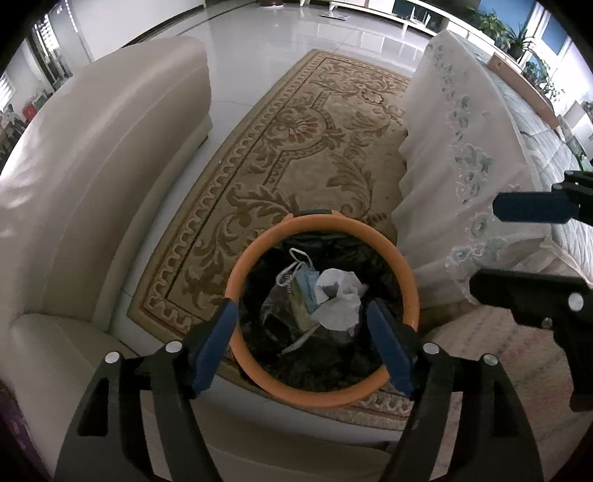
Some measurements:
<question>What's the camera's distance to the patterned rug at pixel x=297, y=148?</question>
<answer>Approximately 0.664 m.</answer>
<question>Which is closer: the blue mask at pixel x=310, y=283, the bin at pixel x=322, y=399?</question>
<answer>The bin.</answer>
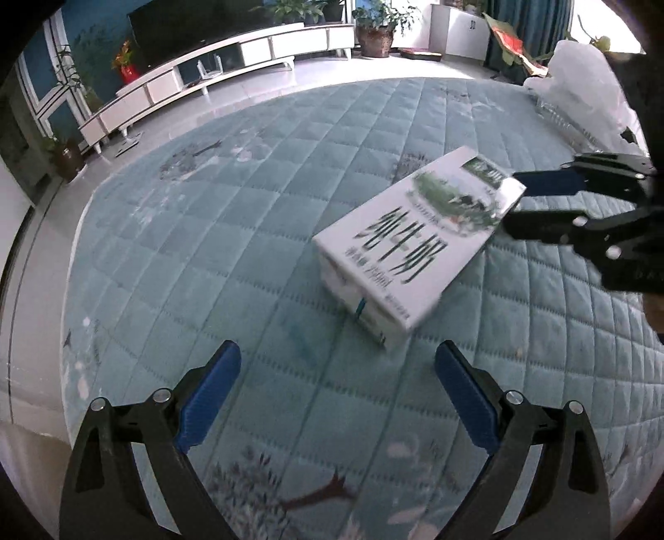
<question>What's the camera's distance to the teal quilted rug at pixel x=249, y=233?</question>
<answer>Approximately 0.162 m.</answer>
